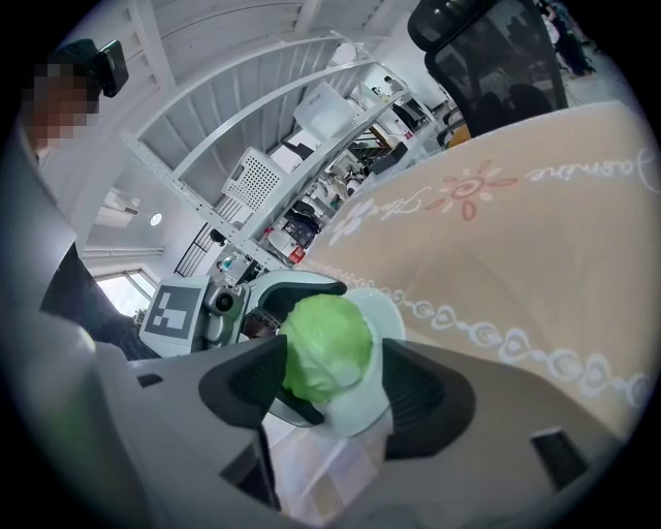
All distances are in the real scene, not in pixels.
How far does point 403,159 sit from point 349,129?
446mm

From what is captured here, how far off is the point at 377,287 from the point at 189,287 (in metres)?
0.203

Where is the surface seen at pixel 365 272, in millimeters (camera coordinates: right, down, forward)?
(47, 17, 221)

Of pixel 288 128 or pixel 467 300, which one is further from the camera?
pixel 288 128

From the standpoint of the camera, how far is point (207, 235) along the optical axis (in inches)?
209.22

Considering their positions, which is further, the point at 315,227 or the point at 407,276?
the point at 315,227

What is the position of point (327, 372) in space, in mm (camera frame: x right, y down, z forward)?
(-3, 82, 100)

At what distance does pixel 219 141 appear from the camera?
53.7cm

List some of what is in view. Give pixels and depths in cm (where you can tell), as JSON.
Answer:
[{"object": "cabbage", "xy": [325, 346], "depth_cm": 10.4}, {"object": "plate", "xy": [367, 402]}]

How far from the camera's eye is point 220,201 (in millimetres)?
1000

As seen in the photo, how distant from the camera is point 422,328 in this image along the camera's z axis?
10.6cm

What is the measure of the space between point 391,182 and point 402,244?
26.6cm

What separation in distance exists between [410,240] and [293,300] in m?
0.158

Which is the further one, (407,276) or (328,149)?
(328,149)

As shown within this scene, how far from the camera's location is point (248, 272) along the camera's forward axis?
2113 millimetres

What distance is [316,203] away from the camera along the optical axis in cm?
475.3

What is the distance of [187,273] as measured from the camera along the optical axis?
5033 mm

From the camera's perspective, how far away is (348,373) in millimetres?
101
